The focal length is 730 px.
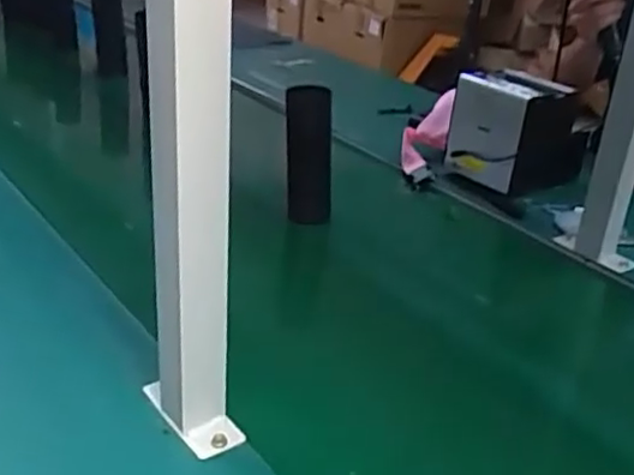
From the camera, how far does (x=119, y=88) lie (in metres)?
1.54

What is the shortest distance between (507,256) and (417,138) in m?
0.27

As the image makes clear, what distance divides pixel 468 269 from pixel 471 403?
0.23 metres

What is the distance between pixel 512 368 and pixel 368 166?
14.74 inches

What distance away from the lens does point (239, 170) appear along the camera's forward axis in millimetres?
1627

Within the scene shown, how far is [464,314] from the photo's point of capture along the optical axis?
106.9cm

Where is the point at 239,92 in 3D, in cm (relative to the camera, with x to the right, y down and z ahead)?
(-15.1, -28.3, 145.1)

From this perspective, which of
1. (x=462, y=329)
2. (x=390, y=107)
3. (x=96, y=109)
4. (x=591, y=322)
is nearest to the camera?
(x=591, y=322)

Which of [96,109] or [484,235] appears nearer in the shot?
[484,235]

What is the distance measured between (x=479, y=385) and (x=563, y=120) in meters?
0.41

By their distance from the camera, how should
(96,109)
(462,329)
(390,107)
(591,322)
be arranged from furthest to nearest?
(96,109) > (390,107) > (462,329) > (591,322)

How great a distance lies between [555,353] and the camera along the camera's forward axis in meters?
1.03

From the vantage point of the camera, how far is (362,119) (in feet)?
4.55

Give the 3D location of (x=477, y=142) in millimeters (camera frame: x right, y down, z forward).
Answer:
(232, -138, 1052)

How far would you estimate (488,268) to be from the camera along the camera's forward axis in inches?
40.62

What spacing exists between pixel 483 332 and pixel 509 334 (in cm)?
4.0

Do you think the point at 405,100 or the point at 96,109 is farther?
the point at 96,109

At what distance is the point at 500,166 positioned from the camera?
39.75 inches

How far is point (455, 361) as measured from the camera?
110.6 centimetres

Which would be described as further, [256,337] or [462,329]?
[256,337]

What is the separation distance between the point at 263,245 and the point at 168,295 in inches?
45.78

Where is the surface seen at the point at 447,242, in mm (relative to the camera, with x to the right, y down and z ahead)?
(187, 8, 1045)

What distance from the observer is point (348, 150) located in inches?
45.69
